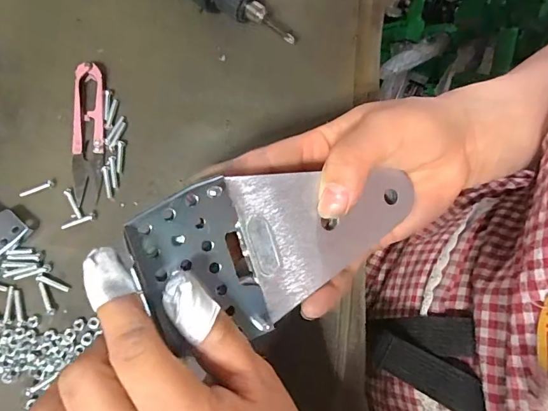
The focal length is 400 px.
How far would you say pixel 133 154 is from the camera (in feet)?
0.934

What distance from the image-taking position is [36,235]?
0.269 m

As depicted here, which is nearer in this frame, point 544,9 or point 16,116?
point 16,116

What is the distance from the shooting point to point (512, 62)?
823 mm

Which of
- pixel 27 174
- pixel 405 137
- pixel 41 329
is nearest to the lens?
pixel 405 137

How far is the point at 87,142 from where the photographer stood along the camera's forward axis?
285 millimetres

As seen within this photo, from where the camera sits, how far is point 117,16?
0.313 metres

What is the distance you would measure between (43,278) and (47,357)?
1.90 inches

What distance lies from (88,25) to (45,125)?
8.6cm

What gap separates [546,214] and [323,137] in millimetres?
119

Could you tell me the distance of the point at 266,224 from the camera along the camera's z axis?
7.10 inches

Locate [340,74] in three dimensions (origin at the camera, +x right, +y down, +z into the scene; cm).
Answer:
(5.0, -9.8, 30.1)

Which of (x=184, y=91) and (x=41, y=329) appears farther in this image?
(x=184, y=91)

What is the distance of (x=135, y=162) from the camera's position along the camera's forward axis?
11.15 inches

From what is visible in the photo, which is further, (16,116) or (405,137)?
(16,116)

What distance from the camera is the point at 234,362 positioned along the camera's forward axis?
6.16 inches

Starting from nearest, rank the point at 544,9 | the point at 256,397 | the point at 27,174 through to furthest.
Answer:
the point at 256,397, the point at 27,174, the point at 544,9

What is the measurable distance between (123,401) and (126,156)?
187 millimetres

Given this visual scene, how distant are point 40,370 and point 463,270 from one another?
0.942ft

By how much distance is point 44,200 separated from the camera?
0.275 meters

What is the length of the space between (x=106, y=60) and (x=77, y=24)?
1.61 inches

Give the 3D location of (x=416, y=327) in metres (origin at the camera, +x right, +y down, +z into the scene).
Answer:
(0.100, 0.086, 0.284)

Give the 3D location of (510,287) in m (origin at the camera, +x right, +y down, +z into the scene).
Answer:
(0.140, 0.049, 0.239)
